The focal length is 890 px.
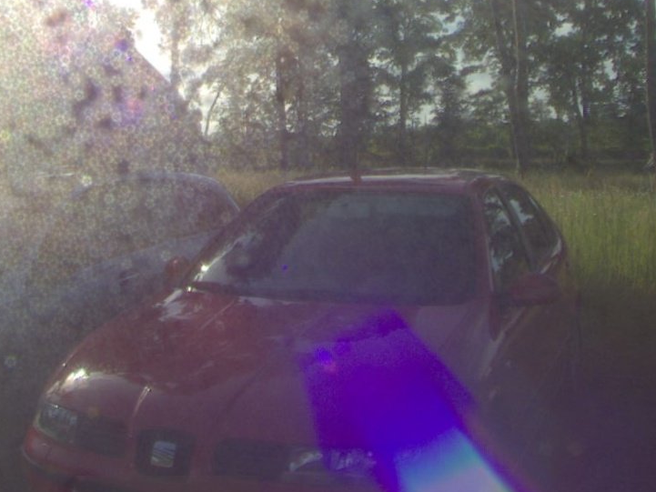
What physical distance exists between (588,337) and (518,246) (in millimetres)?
2026

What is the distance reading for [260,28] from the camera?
168 ft

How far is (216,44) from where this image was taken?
57.5m

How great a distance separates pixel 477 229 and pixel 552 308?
0.91 meters

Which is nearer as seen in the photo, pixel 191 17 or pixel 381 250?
pixel 381 250

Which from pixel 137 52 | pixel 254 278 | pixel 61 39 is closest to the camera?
pixel 254 278

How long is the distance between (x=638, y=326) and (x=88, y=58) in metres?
10.8

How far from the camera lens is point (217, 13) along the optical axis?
5600cm

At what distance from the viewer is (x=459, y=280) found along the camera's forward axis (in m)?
4.84

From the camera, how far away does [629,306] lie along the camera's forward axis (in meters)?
7.59

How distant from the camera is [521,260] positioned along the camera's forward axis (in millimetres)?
4356

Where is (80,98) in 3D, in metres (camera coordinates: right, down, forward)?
(-3.69, -2.10, 12.85)

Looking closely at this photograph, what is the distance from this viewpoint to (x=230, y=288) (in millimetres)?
3993

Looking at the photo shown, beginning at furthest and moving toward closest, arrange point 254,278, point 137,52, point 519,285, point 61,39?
point 137,52 → point 61,39 → point 254,278 → point 519,285

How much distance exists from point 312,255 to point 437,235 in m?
0.73

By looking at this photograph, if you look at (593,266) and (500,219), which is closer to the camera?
(500,219)

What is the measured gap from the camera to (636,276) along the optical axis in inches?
307

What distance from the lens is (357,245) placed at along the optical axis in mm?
5090

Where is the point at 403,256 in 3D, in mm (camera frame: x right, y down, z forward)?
(458, 58, 5778)

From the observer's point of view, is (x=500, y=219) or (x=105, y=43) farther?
(x=105, y=43)

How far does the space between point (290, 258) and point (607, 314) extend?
10.7ft

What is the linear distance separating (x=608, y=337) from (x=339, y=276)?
225cm

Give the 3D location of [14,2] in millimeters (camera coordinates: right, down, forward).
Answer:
(-3863, -2873, 10437)
